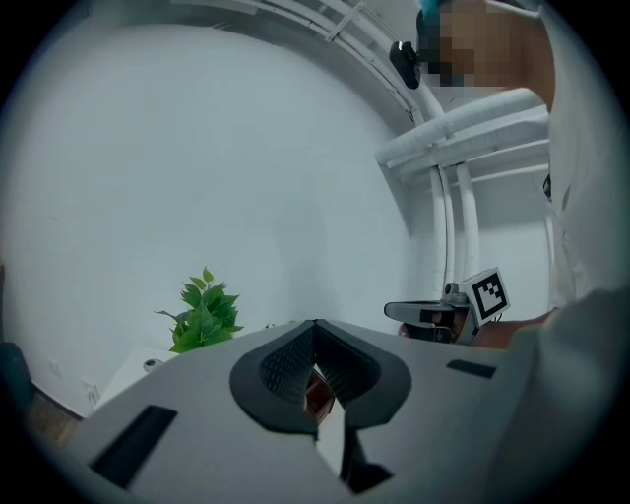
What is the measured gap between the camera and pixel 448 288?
0.203m

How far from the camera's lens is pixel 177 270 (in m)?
0.371

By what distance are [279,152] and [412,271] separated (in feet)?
4.196

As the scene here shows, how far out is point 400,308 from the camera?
201mm

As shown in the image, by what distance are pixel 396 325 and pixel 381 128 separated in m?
1.715

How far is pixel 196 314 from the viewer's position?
0.291 m

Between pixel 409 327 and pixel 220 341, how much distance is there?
38.2 centimetres

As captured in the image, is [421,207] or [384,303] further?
[421,207]

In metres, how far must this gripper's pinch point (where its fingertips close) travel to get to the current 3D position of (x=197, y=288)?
0.442

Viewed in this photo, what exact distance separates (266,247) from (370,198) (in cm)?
70.6

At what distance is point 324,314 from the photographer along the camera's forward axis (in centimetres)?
66.2

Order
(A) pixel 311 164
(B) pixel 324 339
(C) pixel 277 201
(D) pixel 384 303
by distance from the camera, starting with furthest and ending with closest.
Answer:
(D) pixel 384 303 > (A) pixel 311 164 > (C) pixel 277 201 > (B) pixel 324 339

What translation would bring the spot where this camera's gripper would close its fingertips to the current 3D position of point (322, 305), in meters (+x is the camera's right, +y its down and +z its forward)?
(0.031, 0.200, 0.547)

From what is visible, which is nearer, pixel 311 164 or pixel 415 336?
pixel 415 336

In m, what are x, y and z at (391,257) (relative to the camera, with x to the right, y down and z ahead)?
(0.541, 0.049, 0.971)

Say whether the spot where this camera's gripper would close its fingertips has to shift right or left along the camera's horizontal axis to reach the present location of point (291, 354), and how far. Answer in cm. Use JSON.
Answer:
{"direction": "left", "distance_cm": 2.1}

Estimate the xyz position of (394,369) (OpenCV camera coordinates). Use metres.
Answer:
(0.034, 0.051, 0.049)

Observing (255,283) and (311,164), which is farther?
(311,164)

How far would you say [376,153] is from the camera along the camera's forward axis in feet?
3.112

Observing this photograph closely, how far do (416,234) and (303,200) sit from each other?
1.086 metres

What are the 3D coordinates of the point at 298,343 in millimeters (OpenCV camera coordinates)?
(-9, 58, 83)

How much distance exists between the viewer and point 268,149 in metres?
0.540

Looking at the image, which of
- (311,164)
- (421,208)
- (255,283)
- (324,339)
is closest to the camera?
(324,339)

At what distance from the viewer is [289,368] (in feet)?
0.244

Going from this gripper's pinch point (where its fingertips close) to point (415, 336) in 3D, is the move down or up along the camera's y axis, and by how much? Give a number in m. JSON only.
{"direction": "down", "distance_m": 0.083}

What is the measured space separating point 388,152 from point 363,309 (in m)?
1.076

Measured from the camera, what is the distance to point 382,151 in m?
0.911
